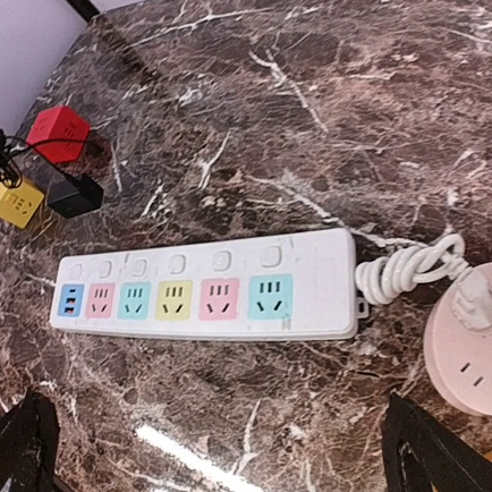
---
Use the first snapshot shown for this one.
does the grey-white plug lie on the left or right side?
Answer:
right
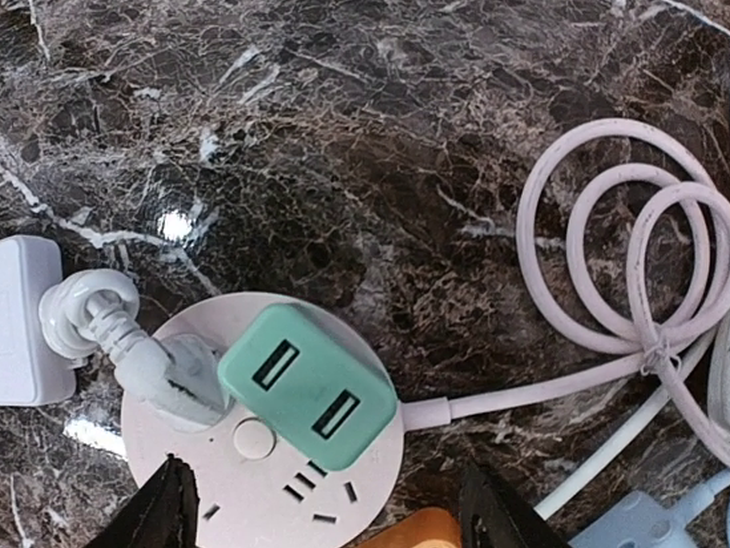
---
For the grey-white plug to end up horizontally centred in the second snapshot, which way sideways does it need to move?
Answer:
right
